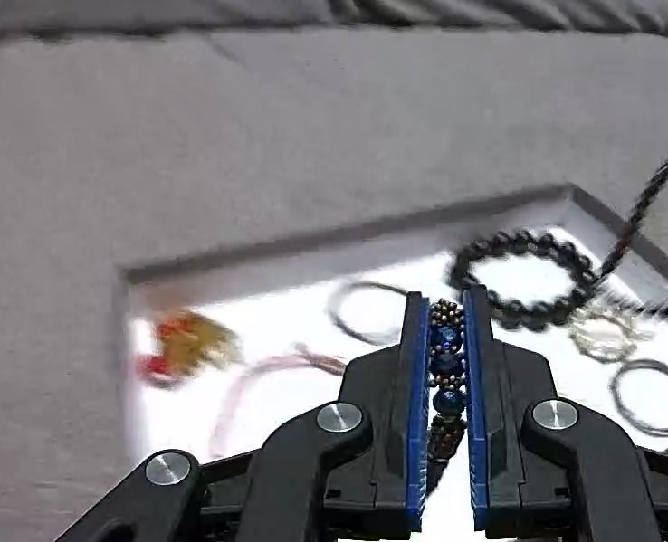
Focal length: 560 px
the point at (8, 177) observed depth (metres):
0.385
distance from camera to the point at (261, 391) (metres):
0.267
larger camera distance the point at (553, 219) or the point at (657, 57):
point at (657, 57)
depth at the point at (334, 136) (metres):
0.463
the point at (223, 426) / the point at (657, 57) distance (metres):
0.807
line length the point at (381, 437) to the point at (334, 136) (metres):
0.403
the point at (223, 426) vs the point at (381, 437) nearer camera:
point at (381, 437)
